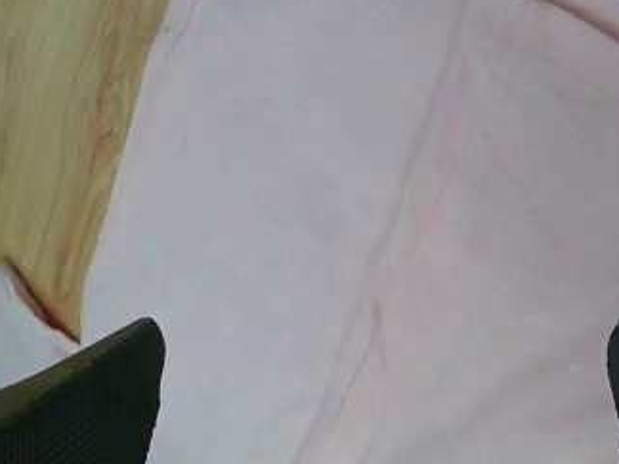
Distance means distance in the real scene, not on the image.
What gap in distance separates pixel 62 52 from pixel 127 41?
5.8cm

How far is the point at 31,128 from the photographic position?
0.483m

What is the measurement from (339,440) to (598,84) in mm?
237

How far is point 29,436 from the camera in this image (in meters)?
0.097

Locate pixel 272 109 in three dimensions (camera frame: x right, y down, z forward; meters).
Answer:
(-0.017, -0.058, 0.353)

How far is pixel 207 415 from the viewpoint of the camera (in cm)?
46.7

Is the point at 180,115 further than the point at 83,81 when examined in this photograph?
No

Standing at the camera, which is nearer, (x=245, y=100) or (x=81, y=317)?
(x=245, y=100)

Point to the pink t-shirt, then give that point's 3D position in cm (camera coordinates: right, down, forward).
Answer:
[421, 159], at (4.8, -3.1, 31.1)

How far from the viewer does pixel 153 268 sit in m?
0.450

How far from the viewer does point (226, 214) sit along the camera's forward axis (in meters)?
0.397

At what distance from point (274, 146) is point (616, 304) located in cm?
17.3

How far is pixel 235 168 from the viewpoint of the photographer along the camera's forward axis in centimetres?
38.1

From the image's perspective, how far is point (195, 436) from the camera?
483mm

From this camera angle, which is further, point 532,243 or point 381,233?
point 381,233

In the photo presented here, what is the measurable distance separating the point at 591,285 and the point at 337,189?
0.123 metres

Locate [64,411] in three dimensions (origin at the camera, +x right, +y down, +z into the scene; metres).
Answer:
(-0.034, 0.025, 0.107)

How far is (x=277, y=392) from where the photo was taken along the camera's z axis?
0.418m
